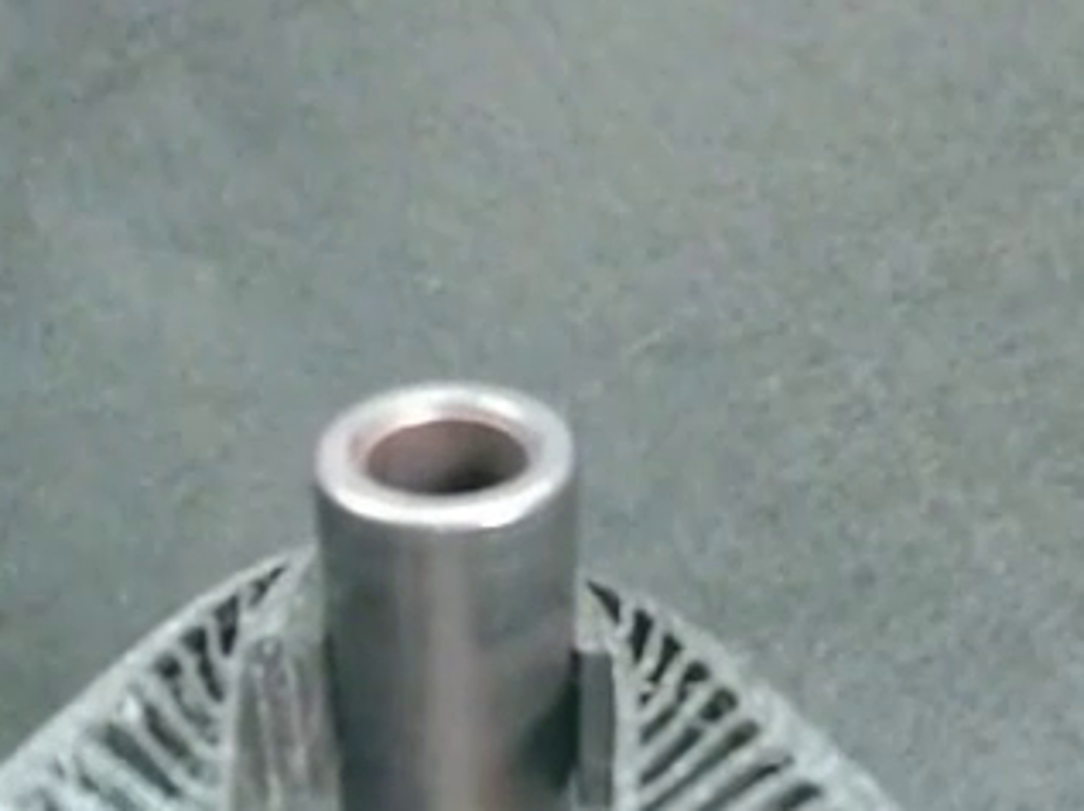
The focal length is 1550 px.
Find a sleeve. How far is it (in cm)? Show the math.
Position in the image: (446, 651)
Edge pixels: (326, 654), (574, 623)
Apparent size = sqrt((574 - 326)^2 + (654 - 623)^2) = 250 px
Physical size ≈ 1.9 cm
Depth = focal length * physical size / apparent size = 1550 * 1.9 / 250 = 11.8 cm
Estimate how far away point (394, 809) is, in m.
0.119
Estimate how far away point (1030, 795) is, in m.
0.176
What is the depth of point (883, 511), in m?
0.192
